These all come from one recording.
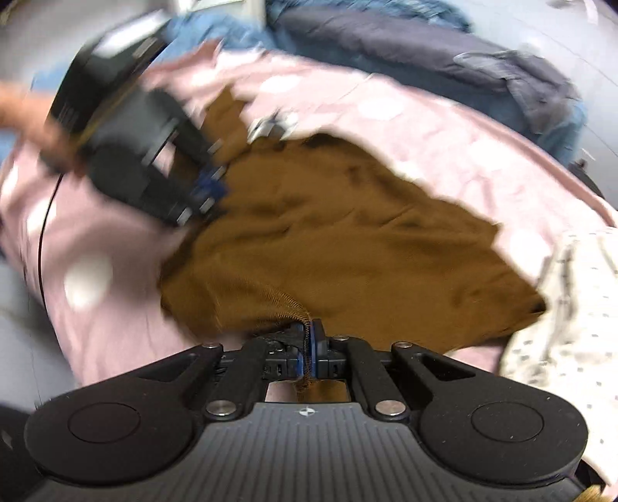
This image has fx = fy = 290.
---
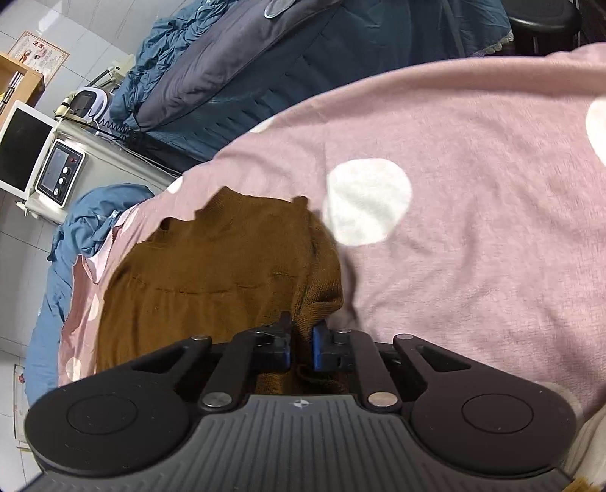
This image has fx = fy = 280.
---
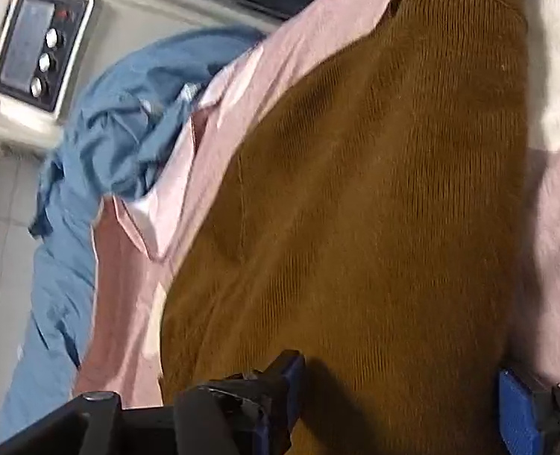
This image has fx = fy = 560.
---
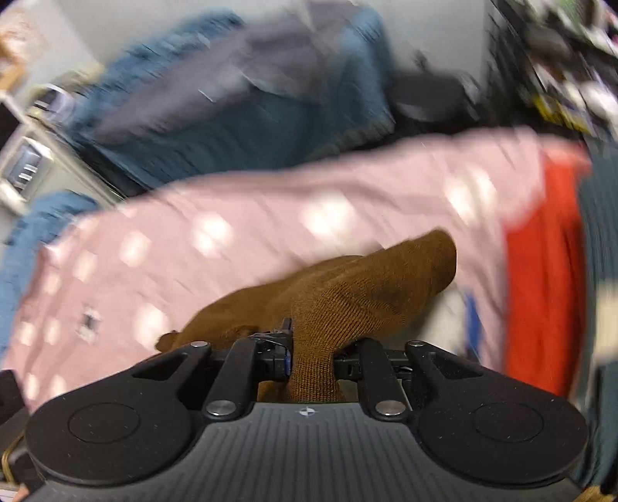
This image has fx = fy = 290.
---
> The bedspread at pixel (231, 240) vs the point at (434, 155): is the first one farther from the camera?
Yep.
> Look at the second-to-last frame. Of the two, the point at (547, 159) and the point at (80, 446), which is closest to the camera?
The point at (80, 446).
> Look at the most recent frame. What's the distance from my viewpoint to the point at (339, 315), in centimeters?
About 10.4 centimeters.
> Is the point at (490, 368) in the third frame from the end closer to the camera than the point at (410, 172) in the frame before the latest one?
Yep.
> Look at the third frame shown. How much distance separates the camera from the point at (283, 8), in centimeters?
About 122.5 centimeters.
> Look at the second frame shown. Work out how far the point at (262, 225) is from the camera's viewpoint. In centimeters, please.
About 19.6 centimeters.
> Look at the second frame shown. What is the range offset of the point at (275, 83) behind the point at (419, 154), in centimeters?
About 52.1 centimeters.
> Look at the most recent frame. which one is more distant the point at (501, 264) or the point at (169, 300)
The point at (169, 300).
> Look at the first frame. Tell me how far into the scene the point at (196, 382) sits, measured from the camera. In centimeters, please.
About 6.5 centimeters.
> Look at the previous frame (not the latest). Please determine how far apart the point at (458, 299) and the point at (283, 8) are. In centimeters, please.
About 121.4 centimeters.
